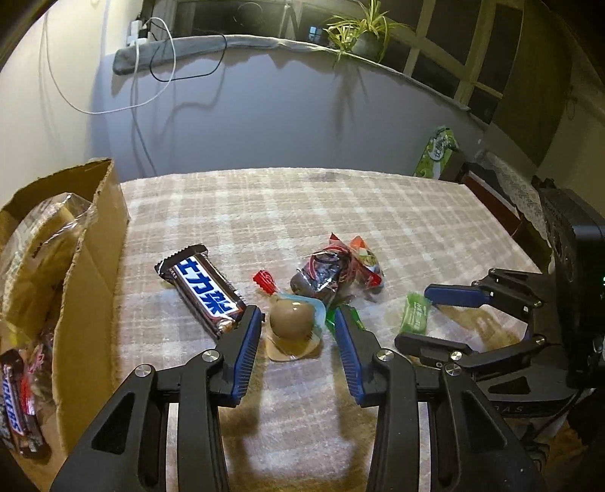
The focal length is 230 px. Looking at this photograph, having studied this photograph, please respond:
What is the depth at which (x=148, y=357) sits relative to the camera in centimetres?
11.0

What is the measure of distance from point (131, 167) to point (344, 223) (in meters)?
0.649

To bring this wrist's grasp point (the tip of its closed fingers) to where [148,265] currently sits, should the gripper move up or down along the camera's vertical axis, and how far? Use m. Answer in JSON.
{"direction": "up", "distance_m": 0.024}

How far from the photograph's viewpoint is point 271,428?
0.325 feet

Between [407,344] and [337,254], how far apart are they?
78 mm

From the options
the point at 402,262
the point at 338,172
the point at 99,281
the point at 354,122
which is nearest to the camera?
the point at 99,281

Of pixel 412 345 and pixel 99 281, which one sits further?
pixel 412 345

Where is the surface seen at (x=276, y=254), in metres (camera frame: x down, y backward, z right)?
(0.002, -0.185, -0.018)

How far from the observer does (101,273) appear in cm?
10.7

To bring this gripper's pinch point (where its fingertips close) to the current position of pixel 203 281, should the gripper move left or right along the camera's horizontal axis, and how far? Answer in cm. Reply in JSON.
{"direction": "left", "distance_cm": 5.8}

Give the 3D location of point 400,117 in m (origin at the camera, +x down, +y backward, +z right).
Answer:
(-0.475, -0.670, 0.362)

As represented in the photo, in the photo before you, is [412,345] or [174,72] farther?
[174,72]

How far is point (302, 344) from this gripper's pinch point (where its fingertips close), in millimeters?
21

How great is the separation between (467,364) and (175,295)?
0.613ft

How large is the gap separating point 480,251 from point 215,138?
658mm

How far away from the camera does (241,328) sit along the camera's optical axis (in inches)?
3.96

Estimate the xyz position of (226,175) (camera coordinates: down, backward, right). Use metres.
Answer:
(-0.088, -0.250, -0.083)

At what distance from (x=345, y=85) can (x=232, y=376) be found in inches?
28.83

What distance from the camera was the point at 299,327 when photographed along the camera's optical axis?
4.95 inches

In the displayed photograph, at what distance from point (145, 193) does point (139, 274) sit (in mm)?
108

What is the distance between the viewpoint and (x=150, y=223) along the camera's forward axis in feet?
0.593

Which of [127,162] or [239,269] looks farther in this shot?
[127,162]

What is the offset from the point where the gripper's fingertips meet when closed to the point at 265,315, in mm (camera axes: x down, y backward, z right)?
(7, -18, -21)

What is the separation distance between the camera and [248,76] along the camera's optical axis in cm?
46.3

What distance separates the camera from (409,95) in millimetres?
606

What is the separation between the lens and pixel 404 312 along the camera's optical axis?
0.556ft

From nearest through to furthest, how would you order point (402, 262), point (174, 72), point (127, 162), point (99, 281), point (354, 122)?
1. point (99, 281)
2. point (402, 262)
3. point (174, 72)
4. point (127, 162)
5. point (354, 122)
